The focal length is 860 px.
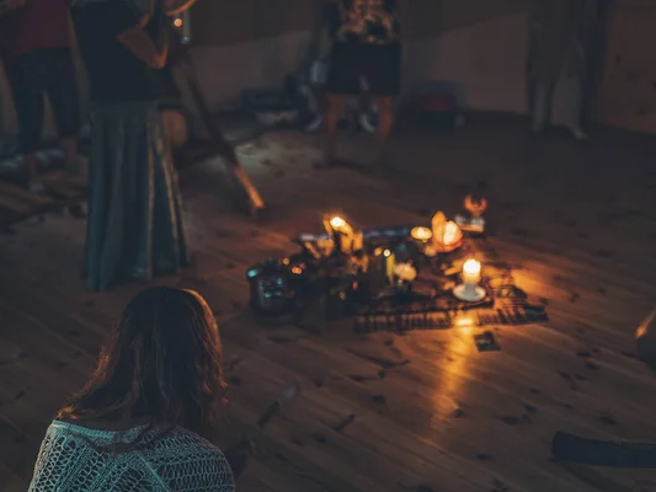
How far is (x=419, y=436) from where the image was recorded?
395cm

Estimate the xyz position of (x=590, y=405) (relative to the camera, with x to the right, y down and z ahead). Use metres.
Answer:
(1.26, 0.77, 4.16)

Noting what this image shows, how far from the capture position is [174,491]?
222 centimetres

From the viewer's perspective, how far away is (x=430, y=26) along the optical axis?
876 centimetres

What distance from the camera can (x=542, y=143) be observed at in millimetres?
7950

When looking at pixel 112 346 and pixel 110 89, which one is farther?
pixel 110 89

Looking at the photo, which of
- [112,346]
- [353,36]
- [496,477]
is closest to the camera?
[112,346]

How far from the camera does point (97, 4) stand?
483cm

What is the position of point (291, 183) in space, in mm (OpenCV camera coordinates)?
(-303, -510, 7069)

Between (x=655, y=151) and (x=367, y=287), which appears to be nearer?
(x=367, y=287)

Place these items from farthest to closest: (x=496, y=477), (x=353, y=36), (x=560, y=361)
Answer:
(x=353, y=36)
(x=560, y=361)
(x=496, y=477)

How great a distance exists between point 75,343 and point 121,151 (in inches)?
46.1

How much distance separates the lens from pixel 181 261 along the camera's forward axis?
5568mm

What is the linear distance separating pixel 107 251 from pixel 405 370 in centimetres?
200

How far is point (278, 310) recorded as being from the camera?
494cm

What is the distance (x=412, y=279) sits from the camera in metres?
5.19

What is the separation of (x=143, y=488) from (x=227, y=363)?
2.38 m

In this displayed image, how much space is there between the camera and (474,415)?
409cm

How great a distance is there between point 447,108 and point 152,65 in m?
4.09

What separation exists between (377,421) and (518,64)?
5.47 metres

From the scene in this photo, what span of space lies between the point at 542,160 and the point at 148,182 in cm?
377

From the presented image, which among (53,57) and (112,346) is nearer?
(112,346)

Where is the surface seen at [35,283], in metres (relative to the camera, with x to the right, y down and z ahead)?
(-1.84, 0.24, 5.40)
